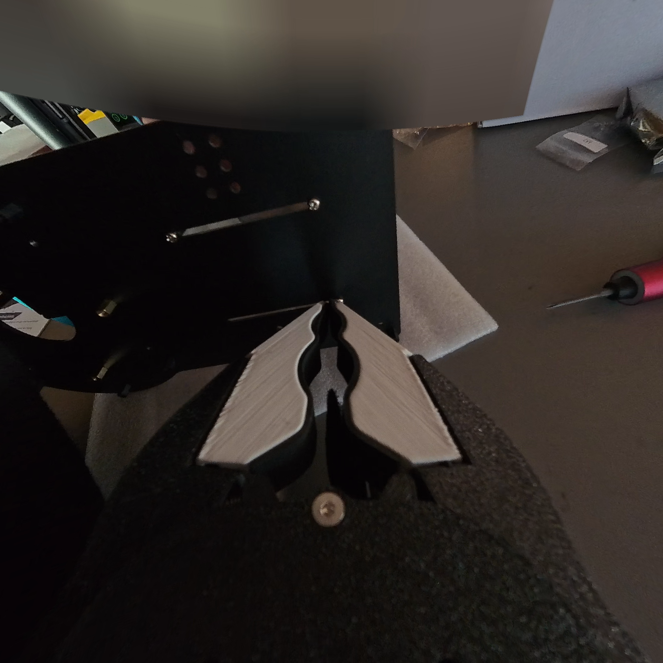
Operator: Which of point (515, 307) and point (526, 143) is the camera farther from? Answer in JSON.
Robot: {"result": "point (526, 143)"}
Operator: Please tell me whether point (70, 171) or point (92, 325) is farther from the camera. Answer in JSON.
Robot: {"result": "point (92, 325)"}
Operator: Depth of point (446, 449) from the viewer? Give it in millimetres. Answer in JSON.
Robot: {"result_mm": 66}
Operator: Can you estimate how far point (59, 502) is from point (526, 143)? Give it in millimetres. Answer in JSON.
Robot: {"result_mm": 414}
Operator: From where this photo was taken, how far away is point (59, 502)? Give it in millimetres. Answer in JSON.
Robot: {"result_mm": 157}
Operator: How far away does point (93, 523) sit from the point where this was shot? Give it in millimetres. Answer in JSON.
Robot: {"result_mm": 168}
